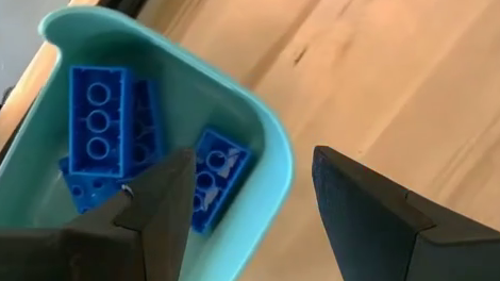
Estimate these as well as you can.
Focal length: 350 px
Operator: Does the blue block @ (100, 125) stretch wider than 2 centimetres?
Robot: Yes
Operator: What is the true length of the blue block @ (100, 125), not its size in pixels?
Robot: Approximately 6.4 centimetres
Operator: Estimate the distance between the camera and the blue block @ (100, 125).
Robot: Approximately 20.5 centimetres
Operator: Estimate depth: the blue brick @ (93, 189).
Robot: Approximately 22.9 centimetres
